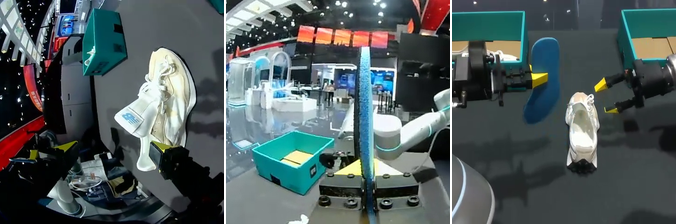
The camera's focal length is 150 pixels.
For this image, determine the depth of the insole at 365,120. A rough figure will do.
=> 0.1 metres
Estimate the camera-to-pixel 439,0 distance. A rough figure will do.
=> 2.7 metres
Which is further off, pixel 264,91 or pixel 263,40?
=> pixel 263,40
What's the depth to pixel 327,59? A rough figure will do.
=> 6.6 metres
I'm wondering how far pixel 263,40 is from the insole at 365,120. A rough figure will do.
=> 9.4 metres
